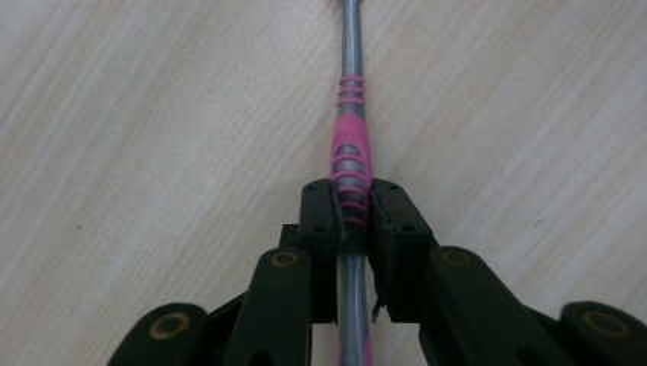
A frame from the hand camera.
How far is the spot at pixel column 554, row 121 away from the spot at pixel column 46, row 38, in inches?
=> 6.7 in.
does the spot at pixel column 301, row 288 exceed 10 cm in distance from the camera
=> No.
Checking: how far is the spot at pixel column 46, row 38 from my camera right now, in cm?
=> 10.8 cm.
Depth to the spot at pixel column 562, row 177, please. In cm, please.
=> 11.1 cm.
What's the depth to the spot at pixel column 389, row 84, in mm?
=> 108 mm.
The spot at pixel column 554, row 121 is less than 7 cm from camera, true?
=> No.
